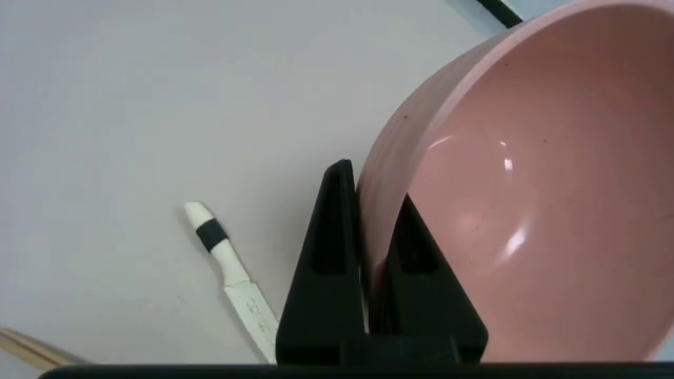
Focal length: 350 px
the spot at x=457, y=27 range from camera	0.647 metres
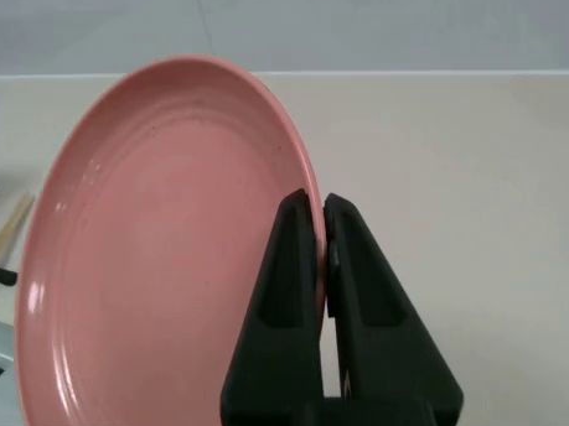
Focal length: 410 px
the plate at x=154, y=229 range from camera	0.169 metres
